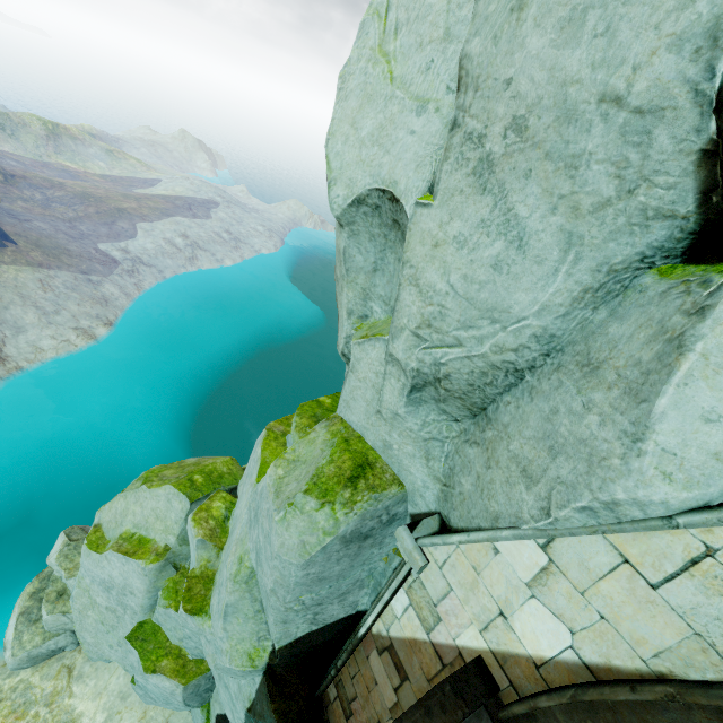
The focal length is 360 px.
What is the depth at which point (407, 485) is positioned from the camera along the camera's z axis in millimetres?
4730

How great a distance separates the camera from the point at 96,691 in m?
11.3

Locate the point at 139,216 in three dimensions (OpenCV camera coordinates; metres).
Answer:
(-24.52, -16.04, 39.94)

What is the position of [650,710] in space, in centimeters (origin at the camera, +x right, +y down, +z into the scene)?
(167, 201, 209)

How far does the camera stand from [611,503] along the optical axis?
212 cm

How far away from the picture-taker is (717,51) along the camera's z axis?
5.22 ft

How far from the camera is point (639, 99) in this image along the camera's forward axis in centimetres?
183

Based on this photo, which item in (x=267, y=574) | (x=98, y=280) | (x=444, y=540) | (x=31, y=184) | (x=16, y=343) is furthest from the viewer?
(x=31, y=184)

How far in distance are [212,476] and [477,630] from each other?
350 inches

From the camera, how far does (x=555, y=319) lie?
8.48 ft

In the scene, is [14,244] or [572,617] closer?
[572,617]

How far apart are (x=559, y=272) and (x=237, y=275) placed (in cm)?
4590

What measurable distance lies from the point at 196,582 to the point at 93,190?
50267 mm

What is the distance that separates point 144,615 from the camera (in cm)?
1006

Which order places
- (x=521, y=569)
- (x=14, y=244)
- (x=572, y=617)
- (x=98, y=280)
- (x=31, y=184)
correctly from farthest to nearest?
(x=31, y=184), (x=98, y=280), (x=14, y=244), (x=521, y=569), (x=572, y=617)

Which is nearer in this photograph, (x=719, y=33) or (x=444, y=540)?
(x=719, y=33)

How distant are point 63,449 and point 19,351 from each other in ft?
25.3

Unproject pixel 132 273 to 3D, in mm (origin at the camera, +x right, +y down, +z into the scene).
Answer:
(-21792, -8340, 34438)

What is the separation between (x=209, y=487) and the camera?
9.97 m

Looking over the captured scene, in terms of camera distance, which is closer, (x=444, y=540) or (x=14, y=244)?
(x=444, y=540)

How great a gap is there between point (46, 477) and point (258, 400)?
63.6 ft

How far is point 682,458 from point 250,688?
9.01m

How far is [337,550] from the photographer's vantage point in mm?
4660
